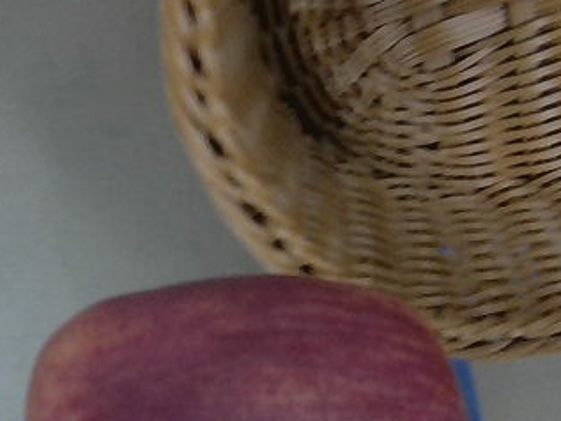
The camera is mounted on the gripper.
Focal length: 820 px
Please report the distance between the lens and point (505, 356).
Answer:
28.6 cm
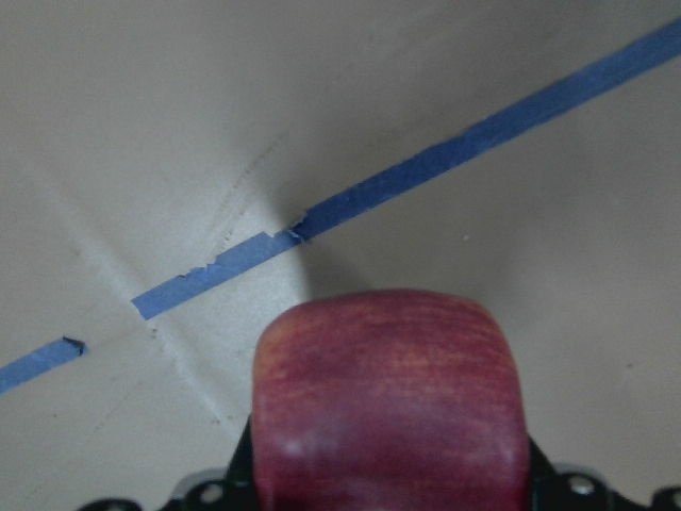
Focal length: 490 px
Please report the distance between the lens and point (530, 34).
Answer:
14.4 cm
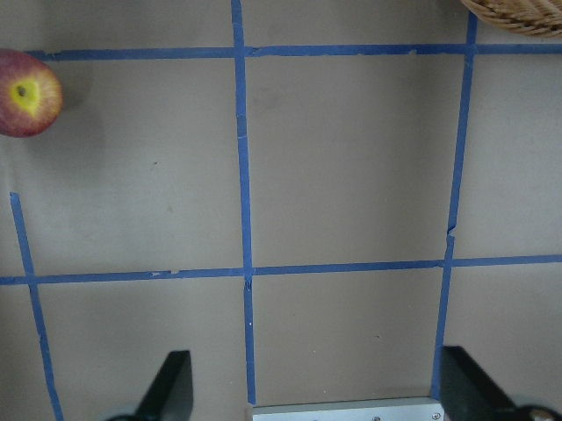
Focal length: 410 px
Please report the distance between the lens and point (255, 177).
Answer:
44.3 cm
